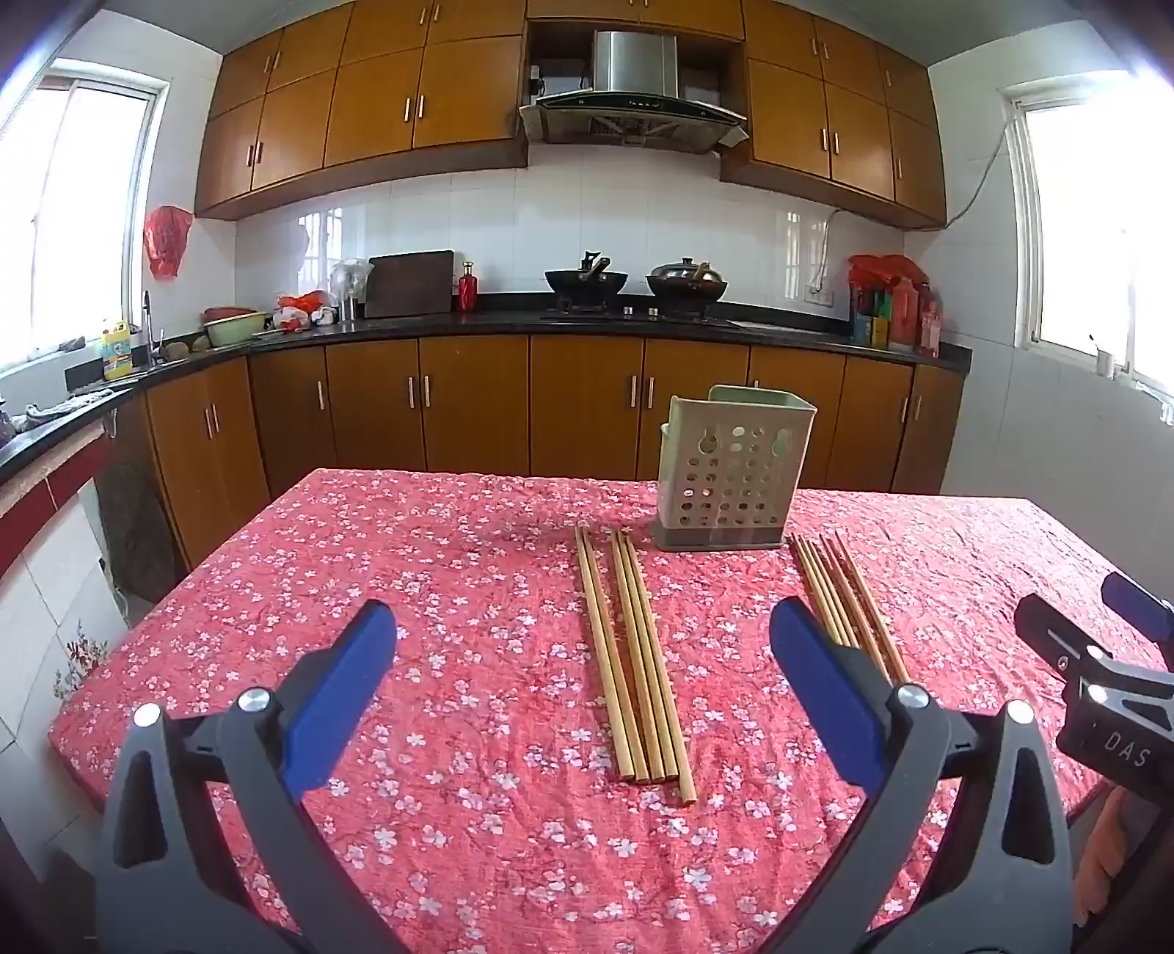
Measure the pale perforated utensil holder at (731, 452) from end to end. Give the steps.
True size: about 15.6 cm
Edges: (728, 548), (741, 386)
Size in pixels = sqrt((741 - 728)^2 + (548 - 386)^2) = 163 px
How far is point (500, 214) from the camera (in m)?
1.74
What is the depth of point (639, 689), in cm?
25.1
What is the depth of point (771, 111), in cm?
125.3
